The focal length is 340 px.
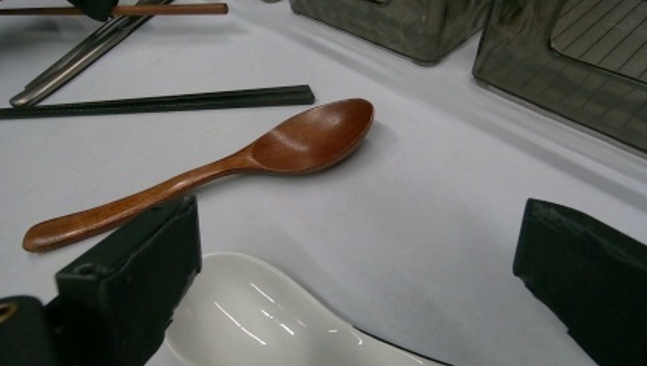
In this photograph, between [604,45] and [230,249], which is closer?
[230,249]

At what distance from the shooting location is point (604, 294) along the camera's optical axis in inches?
2.39

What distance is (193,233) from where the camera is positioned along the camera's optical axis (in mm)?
81

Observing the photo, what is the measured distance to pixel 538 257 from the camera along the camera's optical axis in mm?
75

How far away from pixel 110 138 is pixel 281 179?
0.414 ft

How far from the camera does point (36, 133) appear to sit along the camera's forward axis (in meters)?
0.230

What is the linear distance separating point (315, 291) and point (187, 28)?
0.896 ft

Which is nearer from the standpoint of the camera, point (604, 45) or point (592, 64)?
point (592, 64)

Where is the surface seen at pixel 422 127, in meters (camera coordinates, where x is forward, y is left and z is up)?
(0.183, -0.054, 0.030)

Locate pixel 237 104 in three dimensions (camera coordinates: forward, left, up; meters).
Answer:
(0.214, 0.055, 0.050)

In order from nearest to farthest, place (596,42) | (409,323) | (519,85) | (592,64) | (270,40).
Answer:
(409,323), (592,64), (519,85), (596,42), (270,40)

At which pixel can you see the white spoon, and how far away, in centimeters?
(260, 314), 12.0 centimeters

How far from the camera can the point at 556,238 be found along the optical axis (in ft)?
0.227

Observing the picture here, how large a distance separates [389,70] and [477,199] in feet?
0.359

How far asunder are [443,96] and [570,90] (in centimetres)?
6.1

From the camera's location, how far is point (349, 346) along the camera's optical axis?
0.362 feet

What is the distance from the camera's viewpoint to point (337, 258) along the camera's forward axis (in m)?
0.142

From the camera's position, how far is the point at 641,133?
15.0cm
